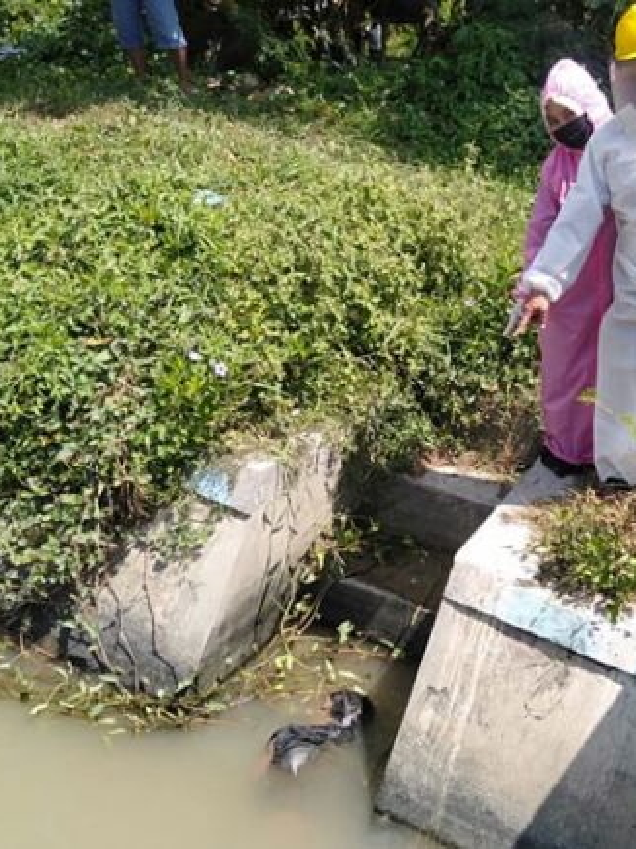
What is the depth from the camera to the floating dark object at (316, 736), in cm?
369.0
